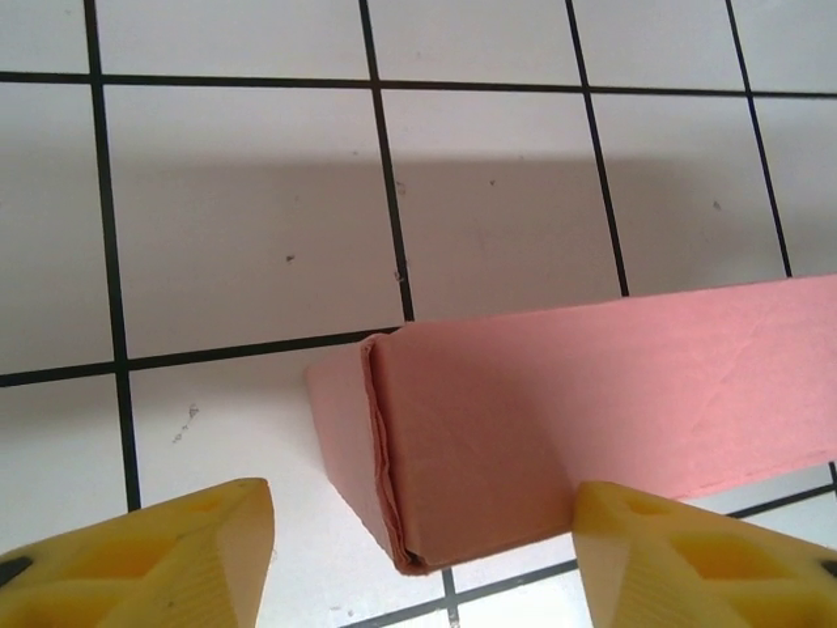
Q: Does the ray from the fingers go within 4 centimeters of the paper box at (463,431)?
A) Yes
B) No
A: A
